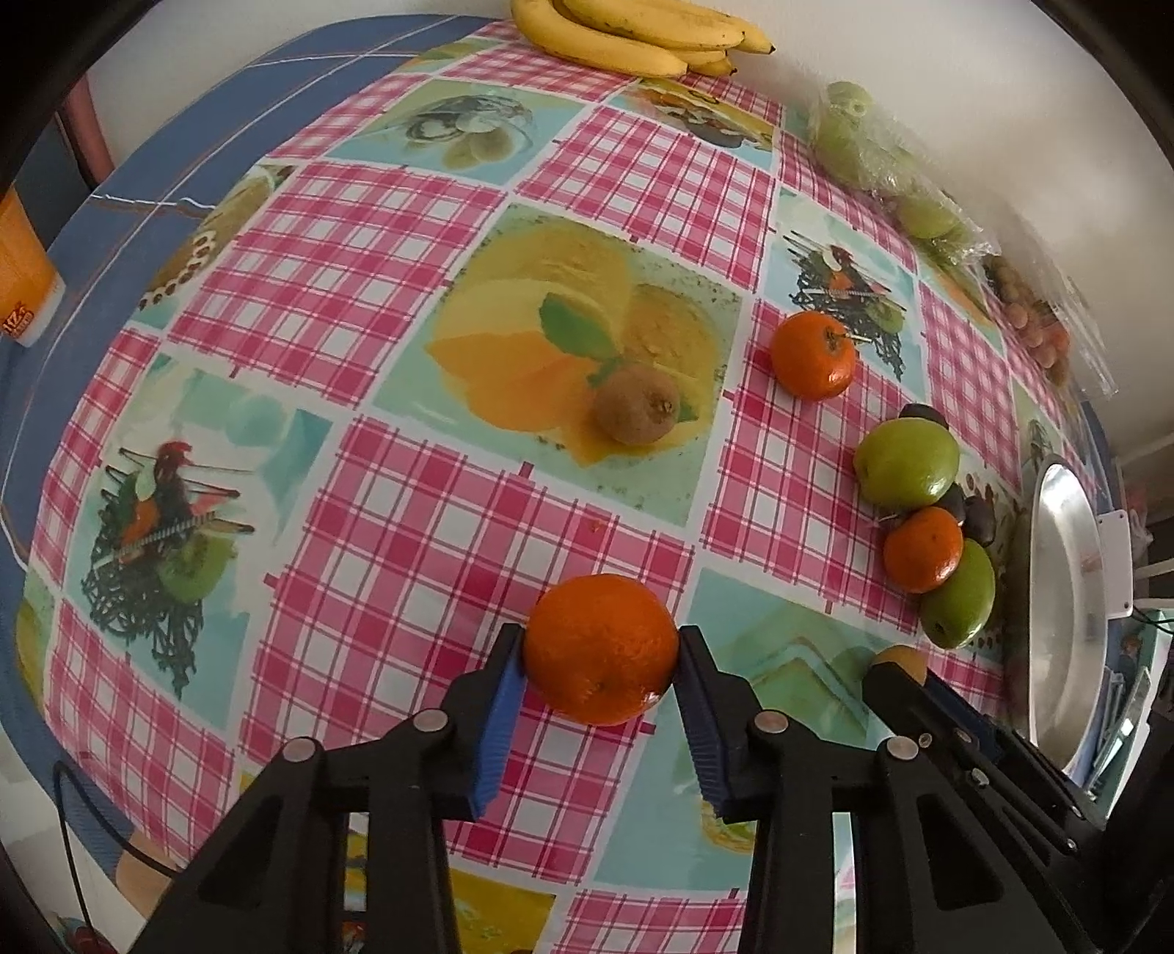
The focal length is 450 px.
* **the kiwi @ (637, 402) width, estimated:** 1.0 inches
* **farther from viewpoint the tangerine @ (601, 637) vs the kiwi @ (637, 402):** The kiwi
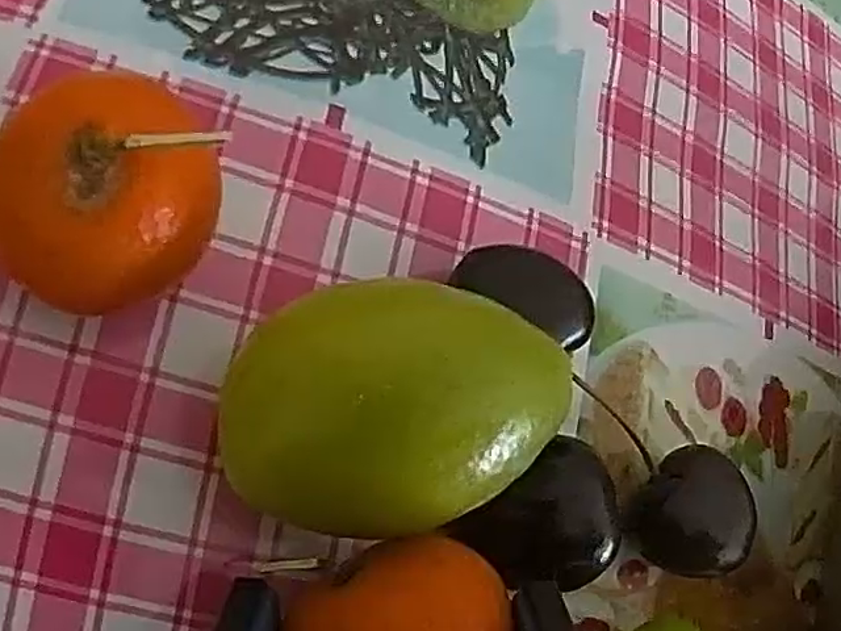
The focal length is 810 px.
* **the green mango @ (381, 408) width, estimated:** 1.4 inches
